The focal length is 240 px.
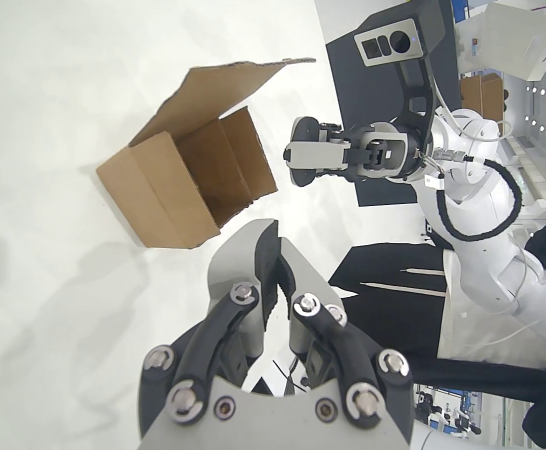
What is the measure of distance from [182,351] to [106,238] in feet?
0.59

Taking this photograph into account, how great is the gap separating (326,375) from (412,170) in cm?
25.6

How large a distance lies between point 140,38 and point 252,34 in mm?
180

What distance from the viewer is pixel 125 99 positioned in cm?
22.5

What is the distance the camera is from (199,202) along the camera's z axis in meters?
0.15

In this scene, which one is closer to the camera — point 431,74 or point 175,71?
point 431,74

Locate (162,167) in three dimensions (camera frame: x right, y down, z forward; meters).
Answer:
(-0.069, -0.036, 0.151)

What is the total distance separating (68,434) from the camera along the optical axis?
16.7cm

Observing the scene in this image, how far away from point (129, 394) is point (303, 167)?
10.32 inches

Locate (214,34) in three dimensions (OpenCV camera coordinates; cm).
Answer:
(-7.3, -23.7, 30.2)

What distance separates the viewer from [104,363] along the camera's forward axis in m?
0.20

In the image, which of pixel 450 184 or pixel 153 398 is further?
pixel 450 184

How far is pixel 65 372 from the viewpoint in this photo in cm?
17.4

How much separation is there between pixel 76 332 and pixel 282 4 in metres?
0.54

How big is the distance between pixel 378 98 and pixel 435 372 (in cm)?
98.6

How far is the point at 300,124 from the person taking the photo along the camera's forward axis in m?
0.21

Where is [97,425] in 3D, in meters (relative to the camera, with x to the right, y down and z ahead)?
(-0.154, 0.174, 0.184)

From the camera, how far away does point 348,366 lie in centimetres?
6.1

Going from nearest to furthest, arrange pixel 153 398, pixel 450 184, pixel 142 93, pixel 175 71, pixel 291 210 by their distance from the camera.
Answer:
pixel 153 398 < pixel 142 93 < pixel 175 71 < pixel 450 184 < pixel 291 210

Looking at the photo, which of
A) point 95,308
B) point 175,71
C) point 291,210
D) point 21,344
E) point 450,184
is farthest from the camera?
point 291,210

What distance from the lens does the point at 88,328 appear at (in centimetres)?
19.0

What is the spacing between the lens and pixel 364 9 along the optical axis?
2.74 metres
